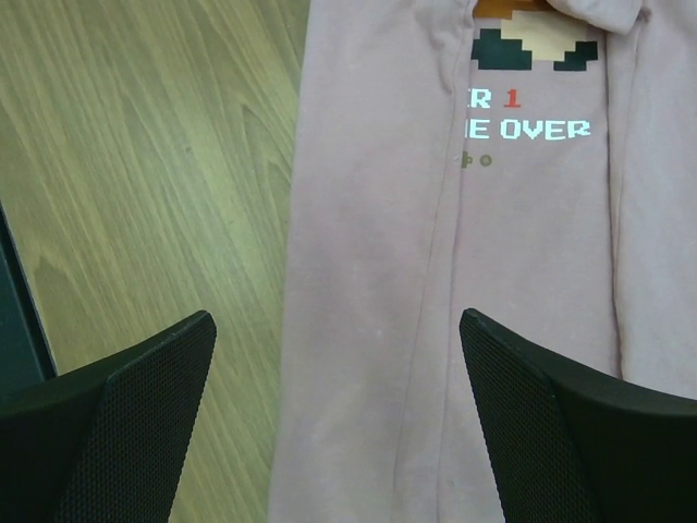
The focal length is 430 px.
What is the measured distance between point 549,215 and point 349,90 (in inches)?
5.98

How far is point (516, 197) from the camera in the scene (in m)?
0.268

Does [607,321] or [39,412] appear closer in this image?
[39,412]

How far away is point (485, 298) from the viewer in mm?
262

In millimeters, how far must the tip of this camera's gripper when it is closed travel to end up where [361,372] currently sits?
125

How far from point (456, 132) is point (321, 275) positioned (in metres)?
0.126

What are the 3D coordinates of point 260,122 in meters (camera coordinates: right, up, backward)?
(-0.061, 0.095, -0.288)

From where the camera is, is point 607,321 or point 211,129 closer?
point 607,321

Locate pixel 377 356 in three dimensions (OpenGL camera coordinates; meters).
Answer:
(0.016, -0.057, -0.264)

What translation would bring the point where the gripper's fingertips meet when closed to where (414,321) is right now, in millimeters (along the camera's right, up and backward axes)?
(45, -16, -116)

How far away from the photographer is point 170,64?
0.299 m

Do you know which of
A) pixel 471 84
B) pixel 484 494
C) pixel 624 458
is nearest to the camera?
pixel 624 458

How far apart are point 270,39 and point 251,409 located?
0.248m

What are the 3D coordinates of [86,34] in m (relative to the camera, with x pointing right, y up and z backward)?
(-0.192, 0.166, -0.306)

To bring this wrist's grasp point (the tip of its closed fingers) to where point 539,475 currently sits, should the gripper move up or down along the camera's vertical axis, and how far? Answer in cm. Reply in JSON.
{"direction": "down", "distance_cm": 2.4}

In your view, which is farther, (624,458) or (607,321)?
(607,321)

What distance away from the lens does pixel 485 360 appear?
0.123m

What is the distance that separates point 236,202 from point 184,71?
0.104m

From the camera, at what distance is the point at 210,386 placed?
27.1 centimetres

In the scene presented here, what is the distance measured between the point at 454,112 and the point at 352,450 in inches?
8.73

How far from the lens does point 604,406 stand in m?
0.067

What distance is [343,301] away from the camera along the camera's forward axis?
27.0cm

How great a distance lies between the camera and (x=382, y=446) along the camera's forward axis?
258 millimetres

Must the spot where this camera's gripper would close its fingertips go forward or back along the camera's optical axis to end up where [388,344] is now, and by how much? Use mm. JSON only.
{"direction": "forward", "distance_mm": 116}

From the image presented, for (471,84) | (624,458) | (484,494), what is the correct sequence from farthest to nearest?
1. (471,84)
2. (484,494)
3. (624,458)

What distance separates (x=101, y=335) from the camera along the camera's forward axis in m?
0.280

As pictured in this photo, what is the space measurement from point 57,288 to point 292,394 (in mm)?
176
